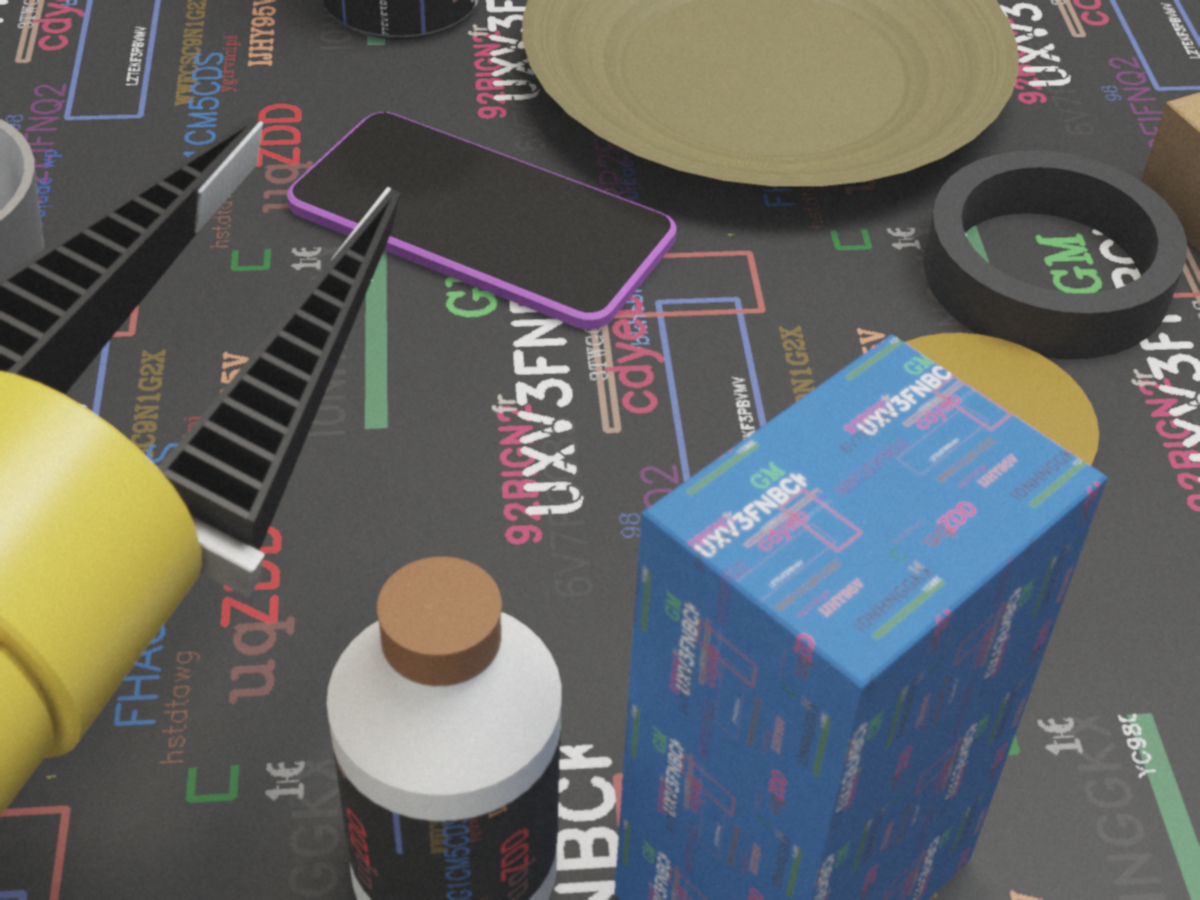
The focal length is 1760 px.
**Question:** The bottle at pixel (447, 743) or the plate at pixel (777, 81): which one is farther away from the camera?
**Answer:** Farther: the plate

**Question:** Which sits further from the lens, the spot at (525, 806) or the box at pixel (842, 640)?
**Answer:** The spot at (525, 806) sits farther back.

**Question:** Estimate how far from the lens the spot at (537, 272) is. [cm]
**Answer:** 68.1 cm or so.

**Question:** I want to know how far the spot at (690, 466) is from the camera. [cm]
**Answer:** 62.4 cm from the camera.

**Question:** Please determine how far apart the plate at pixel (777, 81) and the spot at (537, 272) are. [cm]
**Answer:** About 17.1 cm, straight-line.

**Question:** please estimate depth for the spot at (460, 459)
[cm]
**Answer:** It's roughly 62.3 cm from the lens.

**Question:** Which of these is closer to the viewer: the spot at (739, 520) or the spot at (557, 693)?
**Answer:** The nearer one is the spot at (739, 520).

